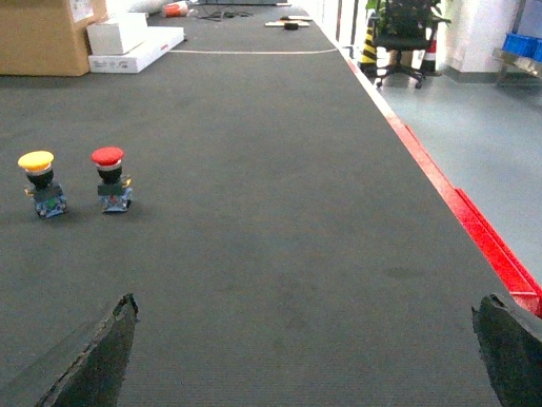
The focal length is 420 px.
Do you think the red strip at pixel (487,240) or point (133,33) is closer to the camera? the red strip at pixel (487,240)
Do you think point (41,278) or point (96,99) is closer to the camera? point (41,278)
Do you think point (48,2) or point (519,379) is closer to the camera? point (519,379)
Do you think point (127,32) or point (304,293) is closer to the camera? point (304,293)
